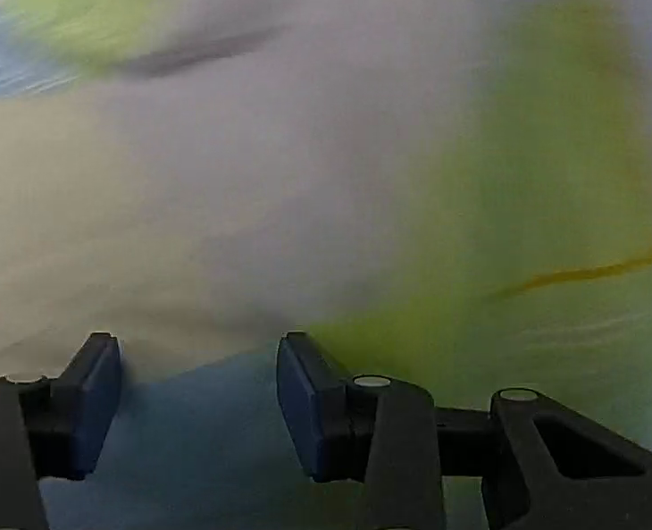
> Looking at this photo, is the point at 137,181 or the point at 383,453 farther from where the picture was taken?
The point at 137,181.
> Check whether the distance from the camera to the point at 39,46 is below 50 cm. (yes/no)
Yes.
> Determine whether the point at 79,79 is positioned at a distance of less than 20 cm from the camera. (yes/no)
No.
